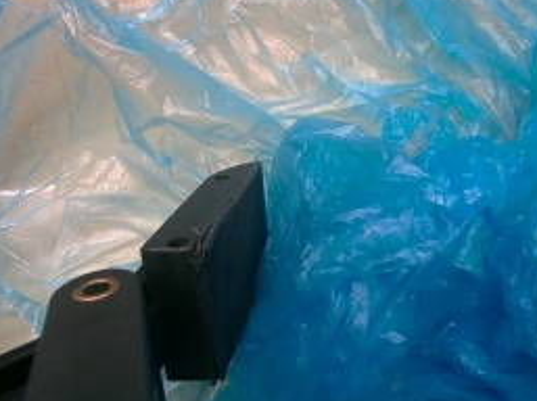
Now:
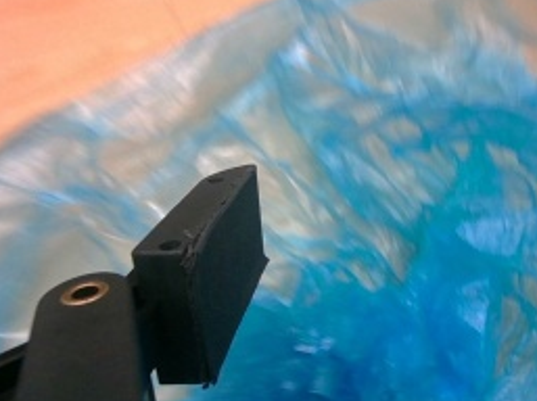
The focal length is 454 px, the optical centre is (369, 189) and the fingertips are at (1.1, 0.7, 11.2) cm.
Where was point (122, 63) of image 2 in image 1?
out of view
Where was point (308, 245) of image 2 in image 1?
[382, 90]
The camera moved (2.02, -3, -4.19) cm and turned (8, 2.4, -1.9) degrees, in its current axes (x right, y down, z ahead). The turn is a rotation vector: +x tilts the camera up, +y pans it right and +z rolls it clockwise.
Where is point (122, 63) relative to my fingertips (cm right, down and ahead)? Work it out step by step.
Match in image 1: out of view, so can't triangulate
Depth by eye ≈ 22.3 cm
Right of the camera ≈ -12.3 cm
Down from the camera ≈ -6.2 cm
From the fingertips = (right, down, depth) - fingertips = (-12.3, -6.2, 22.3) - (1.1, 0.7, 11.2) = (-13.4, -6.9, 11.1) cm
Between the fingers? no
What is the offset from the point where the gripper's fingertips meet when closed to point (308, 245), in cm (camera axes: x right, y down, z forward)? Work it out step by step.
Match in image 1: (382, 90)
Lens distortion: small
Corrected for the turn = (382, 90) rotated by (-8, -2.4, 1.9) degrees = (365, 155)
Disparity in y = 155 - 245 = -90 px
Pixels from centre = 155 - 189 = -34 px
Depth = (focal length × move down - pixels from centre × move ahead) / disparity = (454 × (-3) - (-34) × (-4.19)) / (-90) = (-1362 - 142.46) / (-90) = -1504.46 / (-90) = 16.7 cm
Right of the camera = (x - centre x) × depth / focal length = (308 - 369) × 16.7 / 454 = -2.2 cm
Down from the camera = (y - centre y) × depth / focal length = (245 - 189) × 16.7 / 454 = 2.1 cm
From the fingertips = (right, down, depth) - fingertips = (-2.2, 2.1, 16.7) - (1.1, 0.7, 11.2) = (-3.3, 1.4, 5.5) cm
Between the fingers? no
